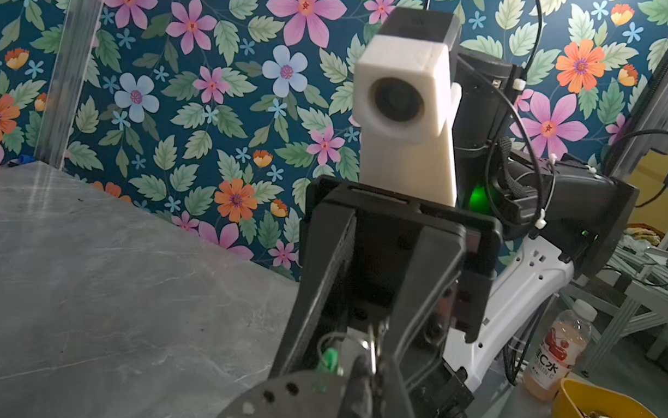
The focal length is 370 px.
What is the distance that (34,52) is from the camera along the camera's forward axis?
67.3cm

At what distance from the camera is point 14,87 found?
0.673 meters

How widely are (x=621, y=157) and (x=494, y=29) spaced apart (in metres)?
0.324

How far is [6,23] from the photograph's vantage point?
610 mm

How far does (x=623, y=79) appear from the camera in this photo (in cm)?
59.0

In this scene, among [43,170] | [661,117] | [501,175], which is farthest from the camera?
[43,170]

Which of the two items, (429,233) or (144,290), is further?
(144,290)

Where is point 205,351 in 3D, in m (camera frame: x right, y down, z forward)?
(-0.167, 0.174, 0.539)

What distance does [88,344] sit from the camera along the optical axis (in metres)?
0.487

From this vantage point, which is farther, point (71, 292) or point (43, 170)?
point (43, 170)

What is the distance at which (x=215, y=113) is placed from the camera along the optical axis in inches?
29.04

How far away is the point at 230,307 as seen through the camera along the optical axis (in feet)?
2.052

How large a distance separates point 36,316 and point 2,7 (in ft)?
1.453

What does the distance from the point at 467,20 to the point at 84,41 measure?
0.709 metres

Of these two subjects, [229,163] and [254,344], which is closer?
[254,344]

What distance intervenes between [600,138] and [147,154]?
0.890 meters

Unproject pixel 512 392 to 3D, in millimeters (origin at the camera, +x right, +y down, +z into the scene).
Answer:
(346, 325, 703)

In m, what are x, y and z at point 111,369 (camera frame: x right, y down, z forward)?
(-0.249, 0.166, 0.472)

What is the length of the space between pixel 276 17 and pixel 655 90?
701 millimetres

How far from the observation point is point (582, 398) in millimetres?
713

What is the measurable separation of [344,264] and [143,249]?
0.579 metres

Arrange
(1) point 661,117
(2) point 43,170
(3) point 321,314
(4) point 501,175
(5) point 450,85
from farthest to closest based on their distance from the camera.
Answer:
(2) point 43,170
(1) point 661,117
(4) point 501,175
(3) point 321,314
(5) point 450,85

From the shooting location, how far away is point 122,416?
436mm
